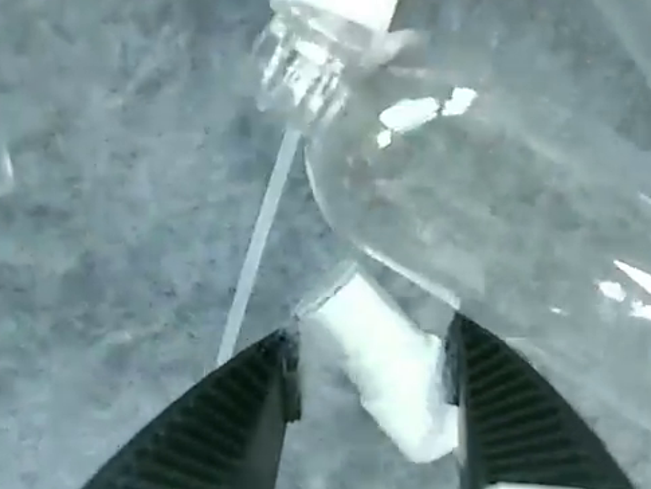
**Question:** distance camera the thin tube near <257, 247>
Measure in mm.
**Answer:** 135 mm

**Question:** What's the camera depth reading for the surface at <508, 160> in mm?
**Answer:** 130 mm

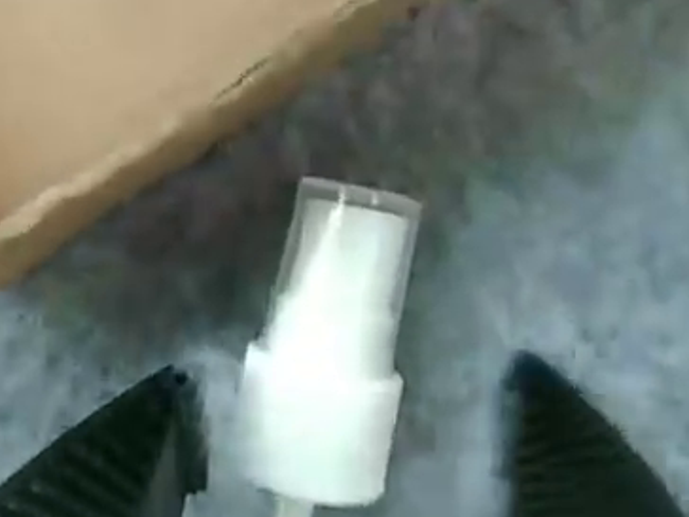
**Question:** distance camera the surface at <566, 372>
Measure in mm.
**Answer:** 130 mm

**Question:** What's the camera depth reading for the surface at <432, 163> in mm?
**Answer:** 127 mm

